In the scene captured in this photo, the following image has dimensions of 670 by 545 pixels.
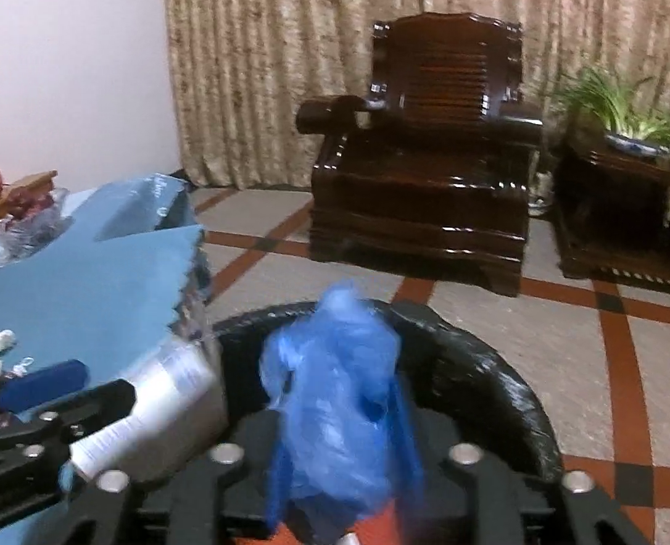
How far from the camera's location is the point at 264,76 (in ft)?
6.78

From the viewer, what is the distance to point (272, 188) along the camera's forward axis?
2404 millimetres

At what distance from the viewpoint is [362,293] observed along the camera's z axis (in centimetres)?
128.5

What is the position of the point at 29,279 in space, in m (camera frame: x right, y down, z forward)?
(-0.584, 0.004, 0.548)

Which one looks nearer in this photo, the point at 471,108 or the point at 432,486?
the point at 432,486

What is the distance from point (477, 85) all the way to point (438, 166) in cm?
50.1

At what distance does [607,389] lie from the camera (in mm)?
775

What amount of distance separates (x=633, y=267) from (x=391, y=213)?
0.98m

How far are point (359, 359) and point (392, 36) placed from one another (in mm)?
1827

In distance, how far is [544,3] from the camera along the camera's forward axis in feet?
4.05

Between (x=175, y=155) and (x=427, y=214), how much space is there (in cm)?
208.5

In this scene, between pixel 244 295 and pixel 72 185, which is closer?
pixel 244 295

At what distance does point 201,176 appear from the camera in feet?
8.54

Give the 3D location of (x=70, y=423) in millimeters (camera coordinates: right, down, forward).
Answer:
(-105, 58, 113)

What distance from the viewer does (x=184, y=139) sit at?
8.225 ft

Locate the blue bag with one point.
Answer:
(337, 412)

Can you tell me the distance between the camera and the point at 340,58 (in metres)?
1.88

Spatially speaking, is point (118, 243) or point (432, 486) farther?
point (118, 243)
